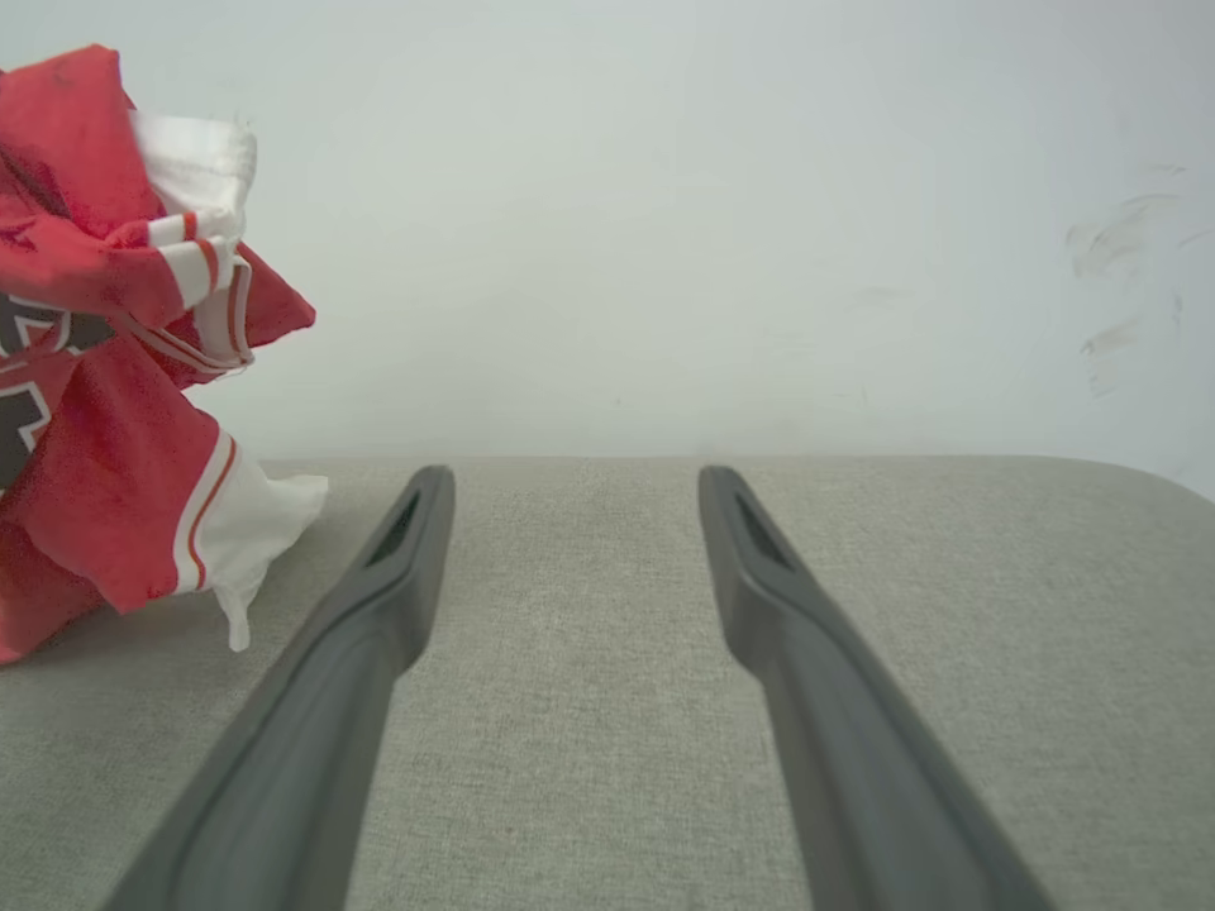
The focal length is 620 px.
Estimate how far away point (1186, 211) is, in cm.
48.9
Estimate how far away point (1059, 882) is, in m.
0.195
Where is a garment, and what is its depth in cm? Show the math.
Position in the image: (76, 380)
Opposite edges: (63, 55), (159, 596)
Size in the image = √((159 - 63)² + (596 - 55)²) = 549 px
Physical size ≈ 20.7 cm
Depth = focal length · physical size / size in the image = 620 · 20.7 / 549 = 23.4 cm
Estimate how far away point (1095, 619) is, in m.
0.288
